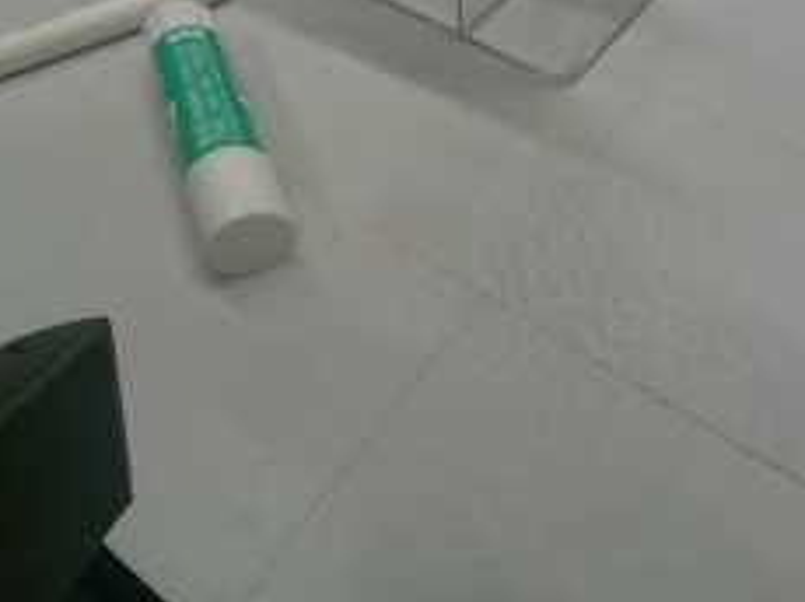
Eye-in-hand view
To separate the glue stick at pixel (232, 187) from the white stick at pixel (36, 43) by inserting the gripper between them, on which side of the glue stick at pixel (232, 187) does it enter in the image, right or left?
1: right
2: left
2

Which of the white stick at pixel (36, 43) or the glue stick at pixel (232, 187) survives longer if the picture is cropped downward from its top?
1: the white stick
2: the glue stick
2

